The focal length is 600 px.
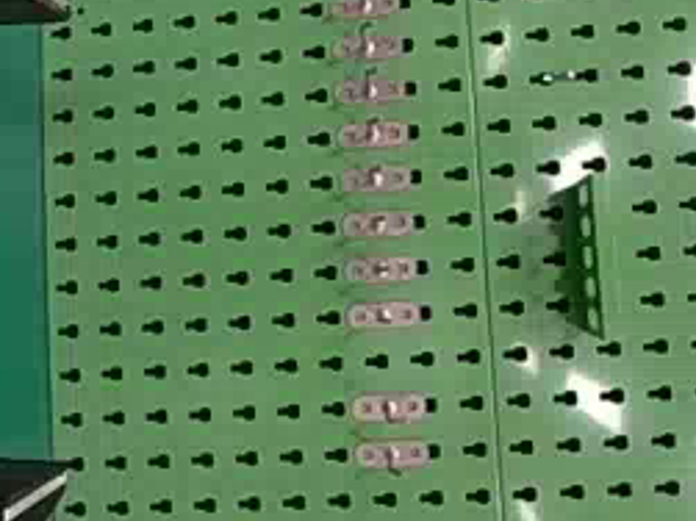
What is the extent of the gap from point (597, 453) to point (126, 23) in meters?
0.72

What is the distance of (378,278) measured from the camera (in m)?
0.66

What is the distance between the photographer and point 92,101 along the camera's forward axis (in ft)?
2.29

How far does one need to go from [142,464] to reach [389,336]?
0.31 m

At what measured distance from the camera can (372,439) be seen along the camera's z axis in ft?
2.17

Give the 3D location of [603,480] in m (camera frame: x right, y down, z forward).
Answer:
(0.273, 0.236, 0.640)

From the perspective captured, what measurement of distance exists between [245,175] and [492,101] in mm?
289

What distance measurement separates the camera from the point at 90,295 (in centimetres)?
69.3

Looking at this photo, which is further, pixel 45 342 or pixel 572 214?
pixel 45 342

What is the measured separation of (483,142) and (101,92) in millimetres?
445

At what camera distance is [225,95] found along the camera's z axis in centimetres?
68.1

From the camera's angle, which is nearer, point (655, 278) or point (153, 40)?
point (655, 278)

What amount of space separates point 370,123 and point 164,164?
24.0cm

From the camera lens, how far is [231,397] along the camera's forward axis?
2.218 ft

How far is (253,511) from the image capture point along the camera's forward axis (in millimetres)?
671

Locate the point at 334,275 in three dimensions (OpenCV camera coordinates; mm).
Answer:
(-16, 17, 689)

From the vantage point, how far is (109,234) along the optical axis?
2.267 feet

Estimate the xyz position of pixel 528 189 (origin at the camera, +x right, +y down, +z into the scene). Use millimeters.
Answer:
(198, -78, 652)

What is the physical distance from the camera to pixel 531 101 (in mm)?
653

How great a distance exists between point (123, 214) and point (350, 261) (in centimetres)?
26.8
